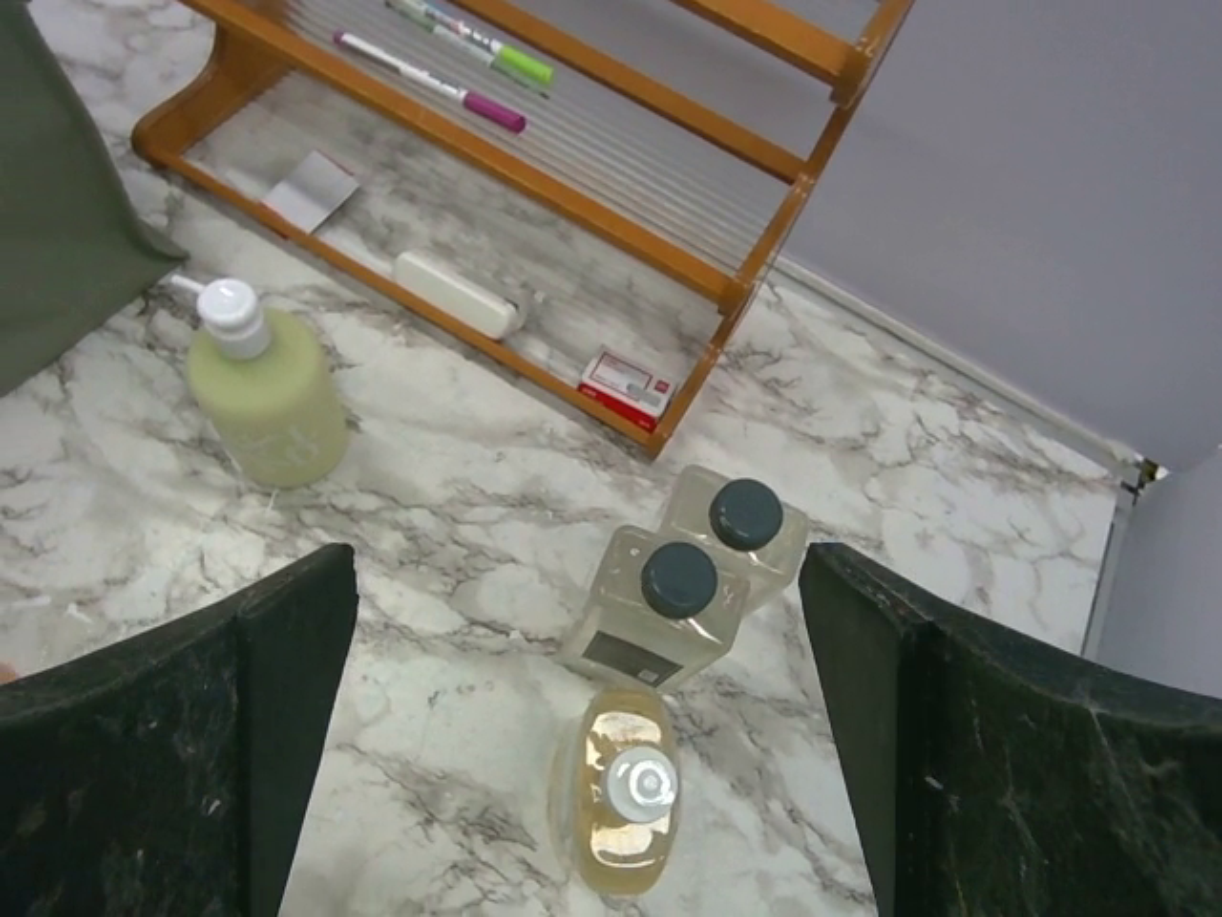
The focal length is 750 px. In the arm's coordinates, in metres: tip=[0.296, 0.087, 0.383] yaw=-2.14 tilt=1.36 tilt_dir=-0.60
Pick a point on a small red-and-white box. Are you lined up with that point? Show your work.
Small red-and-white box: at (617, 383)
Spot straight below the gripper: (502, 758)
Offset right in the picture: about 0.072 m
Offset up in the picture: about 0.267 m
Picture right, in the arm's axes = (cos(yaw), sin(yaw)) = (cos(-2.14), sin(-2.14)) = (-0.539, -0.842)
Picture up, in the arm's axes = (-sin(yaw), cos(yaw)) = (0.842, -0.539)
Move = offset right * picture right + offset up * picture up = 0.072 * (-0.539, -0.842) + 0.267 * (0.842, -0.539) = (0.186, -0.205) m
New position = tip + move = (0.296, 0.087) + (0.186, -0.205) = (0.482, -0.118) m
Distance to move = sqrt(0.186^2 + (-0.205)^2) = 0.277 m
Lined up (within 0.02 m)? 0.277 >= 0.02, so no
